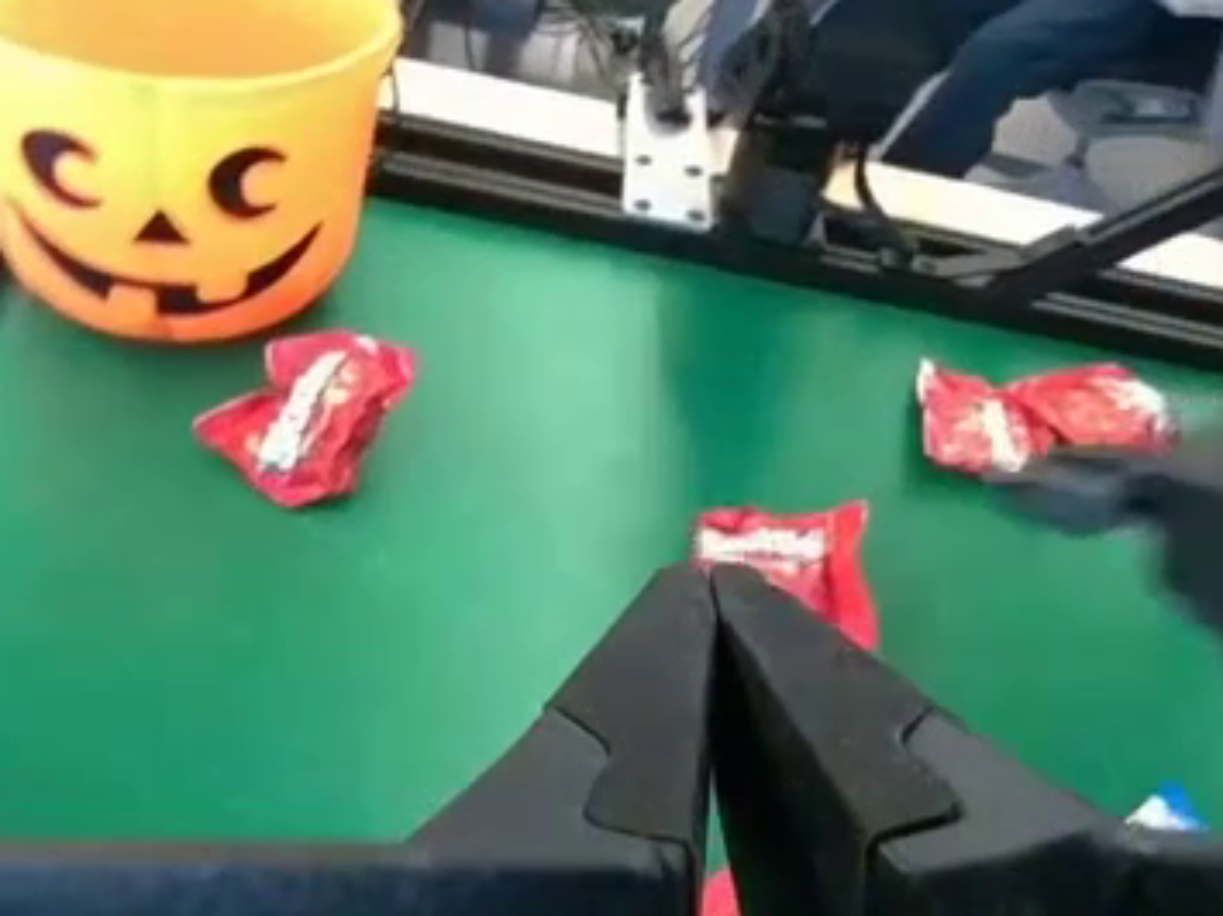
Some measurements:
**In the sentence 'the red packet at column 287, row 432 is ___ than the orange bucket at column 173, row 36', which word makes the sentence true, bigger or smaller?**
smaller

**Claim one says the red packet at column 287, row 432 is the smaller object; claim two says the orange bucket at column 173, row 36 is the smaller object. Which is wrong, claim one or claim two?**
claim two

